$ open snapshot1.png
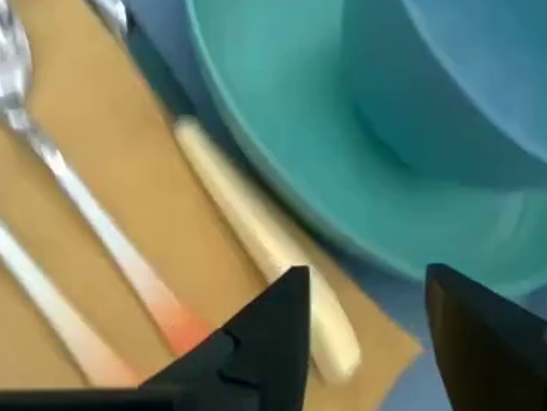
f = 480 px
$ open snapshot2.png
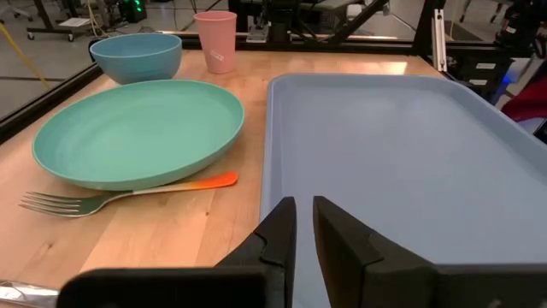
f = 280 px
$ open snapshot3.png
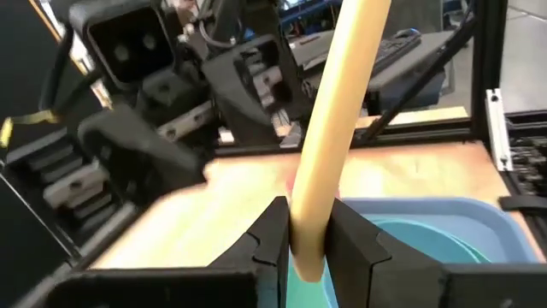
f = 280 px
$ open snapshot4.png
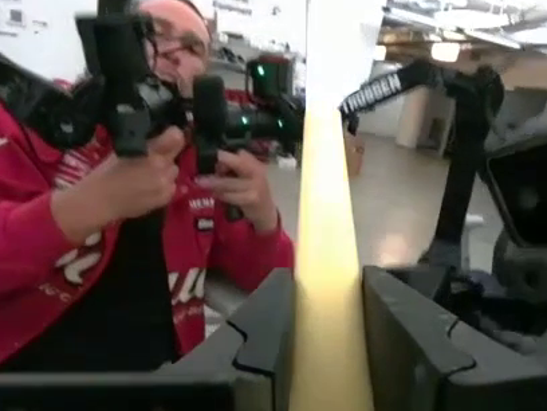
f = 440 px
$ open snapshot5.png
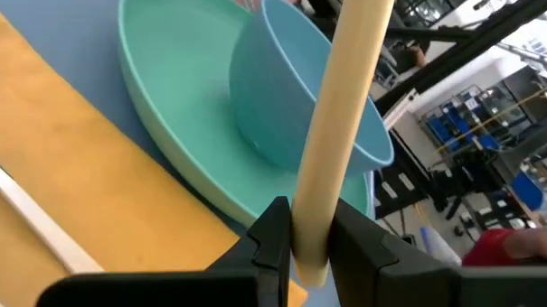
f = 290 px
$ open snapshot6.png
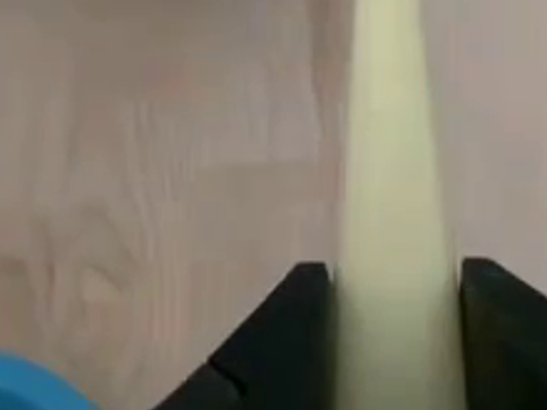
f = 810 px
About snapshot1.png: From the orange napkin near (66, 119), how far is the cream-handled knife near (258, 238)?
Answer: ~8 cm.
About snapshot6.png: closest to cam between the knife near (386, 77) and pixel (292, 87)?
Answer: The knife near (386, 77).
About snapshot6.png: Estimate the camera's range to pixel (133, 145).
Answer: ~29 cm.
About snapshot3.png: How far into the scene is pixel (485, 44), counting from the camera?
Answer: ~48 cm.
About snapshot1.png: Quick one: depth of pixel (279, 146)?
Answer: ~21 cm.
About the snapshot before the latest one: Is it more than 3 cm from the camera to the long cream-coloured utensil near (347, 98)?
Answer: Yes.
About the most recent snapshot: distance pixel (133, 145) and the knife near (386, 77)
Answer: ~18 cm.
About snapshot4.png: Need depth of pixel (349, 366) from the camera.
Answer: ~9 cm.
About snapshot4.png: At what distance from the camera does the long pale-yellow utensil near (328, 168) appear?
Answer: ~13 cm.
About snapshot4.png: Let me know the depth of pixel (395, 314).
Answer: ~8 cm.
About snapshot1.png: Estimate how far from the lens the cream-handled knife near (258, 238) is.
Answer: ~17 cm.
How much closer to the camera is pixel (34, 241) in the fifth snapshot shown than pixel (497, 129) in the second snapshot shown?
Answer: 30 cm.
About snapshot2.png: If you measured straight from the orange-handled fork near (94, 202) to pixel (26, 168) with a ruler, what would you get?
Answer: ~13 cm.
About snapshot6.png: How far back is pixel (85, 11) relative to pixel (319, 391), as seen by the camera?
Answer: ~24 cm.
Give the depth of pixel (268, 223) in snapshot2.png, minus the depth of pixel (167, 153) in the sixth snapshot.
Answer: -20 cm.
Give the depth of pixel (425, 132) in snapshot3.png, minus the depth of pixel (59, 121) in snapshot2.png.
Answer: 25 cm.
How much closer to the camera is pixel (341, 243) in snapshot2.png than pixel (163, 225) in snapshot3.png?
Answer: 54 cm.
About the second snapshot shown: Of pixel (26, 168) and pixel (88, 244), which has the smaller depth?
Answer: Pixel (88, 244).
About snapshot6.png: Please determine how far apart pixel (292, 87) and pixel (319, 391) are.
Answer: ~22 cm.
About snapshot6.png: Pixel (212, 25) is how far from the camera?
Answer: ~30 cm.
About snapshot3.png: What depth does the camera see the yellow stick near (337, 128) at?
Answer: ~8 cm.
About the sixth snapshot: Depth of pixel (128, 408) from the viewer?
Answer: ~25 cm.
